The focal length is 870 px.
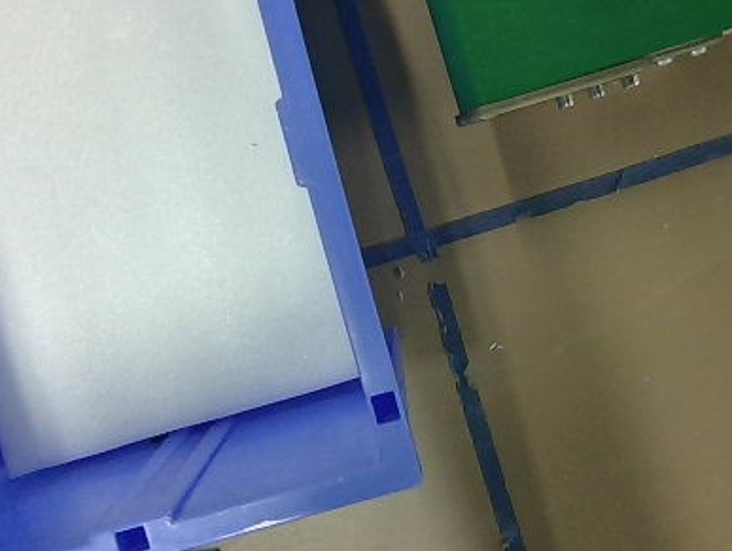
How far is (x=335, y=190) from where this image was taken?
29.6 cm

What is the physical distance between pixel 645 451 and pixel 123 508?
25.4 cm

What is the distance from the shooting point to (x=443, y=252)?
429 millimetres

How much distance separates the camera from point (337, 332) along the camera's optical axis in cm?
40.1

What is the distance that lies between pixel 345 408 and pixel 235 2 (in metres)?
0.185

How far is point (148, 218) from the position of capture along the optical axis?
39.9cm

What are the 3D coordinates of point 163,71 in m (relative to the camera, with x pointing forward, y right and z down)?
(0.394, -0.090, -0.091)

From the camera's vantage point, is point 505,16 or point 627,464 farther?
point 627,464

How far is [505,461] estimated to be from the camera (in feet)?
1.443

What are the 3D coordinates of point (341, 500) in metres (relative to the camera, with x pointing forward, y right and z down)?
(0.304, -0.008, 0.077)

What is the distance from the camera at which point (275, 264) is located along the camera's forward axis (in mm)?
399

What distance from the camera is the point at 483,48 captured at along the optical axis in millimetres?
355

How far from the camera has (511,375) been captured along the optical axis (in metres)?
0.435

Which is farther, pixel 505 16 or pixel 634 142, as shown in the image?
pixel 634 142

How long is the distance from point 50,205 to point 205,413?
0.381 feet

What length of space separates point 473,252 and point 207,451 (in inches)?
6.18

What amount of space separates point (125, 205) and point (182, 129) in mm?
42

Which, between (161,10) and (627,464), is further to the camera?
(627,464)

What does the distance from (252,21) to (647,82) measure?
0.190m

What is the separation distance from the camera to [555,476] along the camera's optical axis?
0.440m

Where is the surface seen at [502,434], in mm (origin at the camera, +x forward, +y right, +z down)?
(438, 68, 80)
